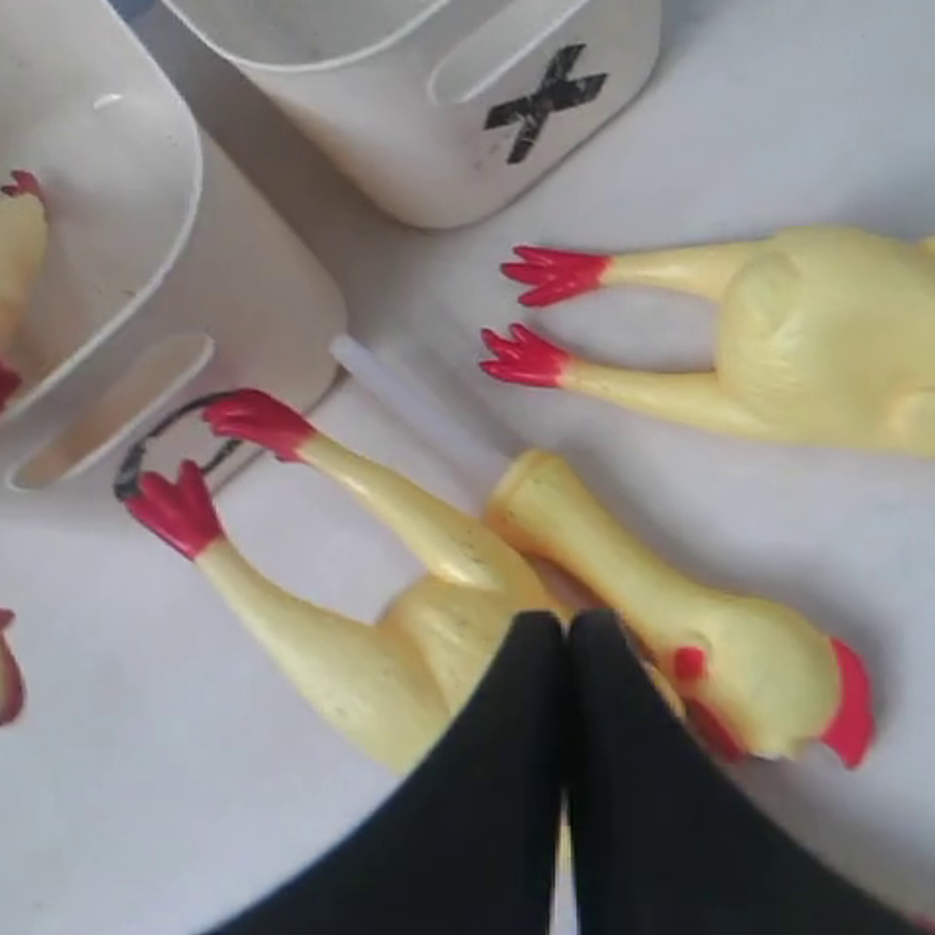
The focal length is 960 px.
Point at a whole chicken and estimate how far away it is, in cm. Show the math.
Position in the image: (861, 339)
Opposite edges: (776, 441), (798, 226)
Span in the image = √((798 − 776)² + (441 − 226)²) = 216 px
True span ≈ 8.0 cm
Depth = focal length × true span ÷ span in the image = 960 × 8.0 ÷ 216 = 35.6 cm
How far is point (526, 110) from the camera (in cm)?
38.2
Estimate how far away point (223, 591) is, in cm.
31.5
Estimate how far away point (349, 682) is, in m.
0.305
